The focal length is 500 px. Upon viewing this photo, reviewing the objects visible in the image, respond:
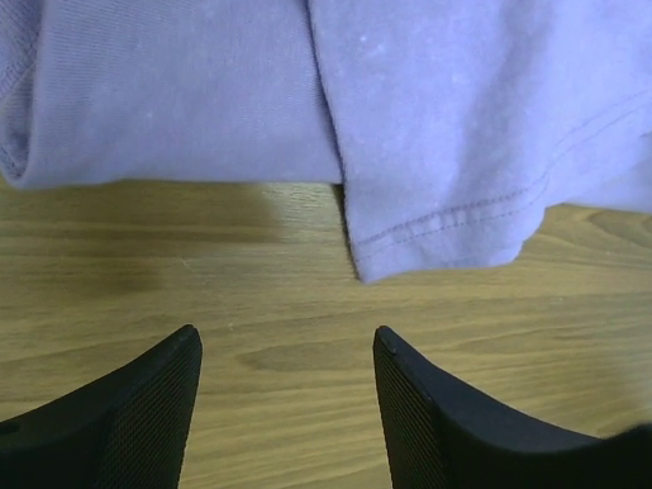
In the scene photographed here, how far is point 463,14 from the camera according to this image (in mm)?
154

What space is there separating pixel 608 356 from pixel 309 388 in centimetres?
21.8

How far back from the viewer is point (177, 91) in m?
0.123

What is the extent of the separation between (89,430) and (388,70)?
12.5cm

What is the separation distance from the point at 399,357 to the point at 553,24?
0.123 meters

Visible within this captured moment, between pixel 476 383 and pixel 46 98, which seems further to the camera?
pixel 476 383

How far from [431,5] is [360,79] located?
0.096ft

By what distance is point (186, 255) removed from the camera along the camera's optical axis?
159 millimetres

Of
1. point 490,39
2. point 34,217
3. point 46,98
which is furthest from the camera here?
point 490,39

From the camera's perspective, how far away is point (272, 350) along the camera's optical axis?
0.195m

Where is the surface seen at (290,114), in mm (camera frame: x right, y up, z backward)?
(-10, 37, -142)

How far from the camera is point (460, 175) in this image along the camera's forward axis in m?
0.180

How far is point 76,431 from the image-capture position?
7.0 centimetres

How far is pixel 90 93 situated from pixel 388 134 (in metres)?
0.088

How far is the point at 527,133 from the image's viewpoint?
172 millimetres

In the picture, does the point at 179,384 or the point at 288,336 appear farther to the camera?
the point at 288,336

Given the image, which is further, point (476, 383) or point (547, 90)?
point (476, 383)

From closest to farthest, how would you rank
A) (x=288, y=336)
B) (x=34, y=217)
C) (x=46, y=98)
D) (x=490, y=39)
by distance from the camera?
(x=46, y=98), (x=34, y=217), (x=490, y=39), (x=288, y=336)

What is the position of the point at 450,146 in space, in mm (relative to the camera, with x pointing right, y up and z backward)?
(42, 33, -174)

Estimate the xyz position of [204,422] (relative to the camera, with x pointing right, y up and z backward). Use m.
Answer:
(-0.050, -0.073, -0.198)

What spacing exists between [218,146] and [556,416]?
1.009 ft

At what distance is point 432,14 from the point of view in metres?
0.150

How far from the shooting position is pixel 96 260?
14.6cm
